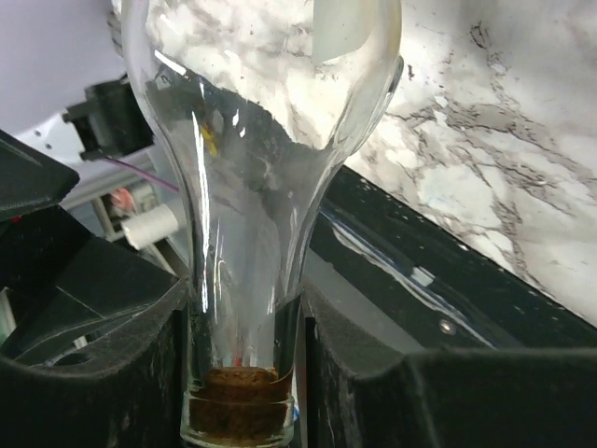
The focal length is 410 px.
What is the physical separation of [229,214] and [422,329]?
0.941ft

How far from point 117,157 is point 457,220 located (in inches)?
15.08

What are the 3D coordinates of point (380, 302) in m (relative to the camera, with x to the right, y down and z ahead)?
(0.075, 0.073, 0.384)

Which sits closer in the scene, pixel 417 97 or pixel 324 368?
pixel 324 368

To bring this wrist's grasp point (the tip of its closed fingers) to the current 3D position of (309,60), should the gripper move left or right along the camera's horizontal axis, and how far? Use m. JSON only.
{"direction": "right", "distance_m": 0.020}

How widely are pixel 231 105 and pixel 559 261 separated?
211mm

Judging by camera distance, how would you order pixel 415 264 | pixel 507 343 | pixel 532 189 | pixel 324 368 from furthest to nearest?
pixel 415 264 > pixel 507 343 > pixel 532 189 > pixel 324 368

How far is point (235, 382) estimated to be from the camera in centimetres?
10.3

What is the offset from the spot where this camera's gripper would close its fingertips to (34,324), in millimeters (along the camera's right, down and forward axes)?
(-123, 34, 55)

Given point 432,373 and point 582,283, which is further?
point 582,283

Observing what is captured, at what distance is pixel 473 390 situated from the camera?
0.03 m

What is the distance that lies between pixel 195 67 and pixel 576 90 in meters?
0.17

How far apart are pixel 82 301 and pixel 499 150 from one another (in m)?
0.24

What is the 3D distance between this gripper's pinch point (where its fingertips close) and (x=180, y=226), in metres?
0.78

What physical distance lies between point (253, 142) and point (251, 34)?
2.5 cm

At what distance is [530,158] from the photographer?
21.8 cm

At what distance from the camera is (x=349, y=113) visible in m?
0.10

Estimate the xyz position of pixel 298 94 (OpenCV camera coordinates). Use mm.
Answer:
(0, -32, 99)

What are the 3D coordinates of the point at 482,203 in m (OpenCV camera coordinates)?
(0.110, -0.013, 0.252)

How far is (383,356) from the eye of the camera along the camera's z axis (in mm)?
74

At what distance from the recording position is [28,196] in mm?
121

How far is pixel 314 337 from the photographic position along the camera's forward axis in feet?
0.29

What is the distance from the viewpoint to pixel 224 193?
0.10 m

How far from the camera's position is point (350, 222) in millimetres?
369

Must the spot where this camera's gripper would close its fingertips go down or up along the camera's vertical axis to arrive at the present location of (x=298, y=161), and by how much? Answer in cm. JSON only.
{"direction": "up", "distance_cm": 3.6}

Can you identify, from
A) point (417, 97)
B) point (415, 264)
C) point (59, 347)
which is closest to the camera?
point (59, 347)

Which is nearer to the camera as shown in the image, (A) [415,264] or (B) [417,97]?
(B) [417,97]
